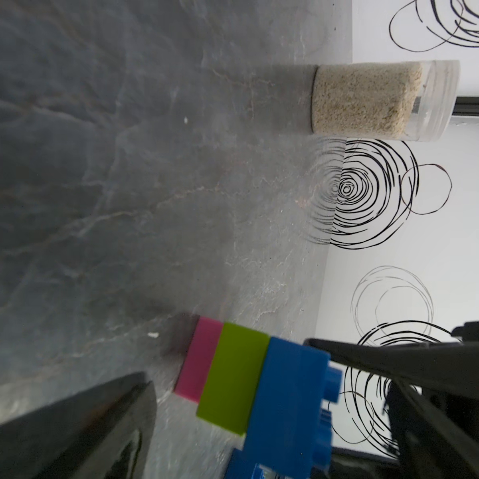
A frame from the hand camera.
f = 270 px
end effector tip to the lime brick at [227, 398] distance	0.6 inches
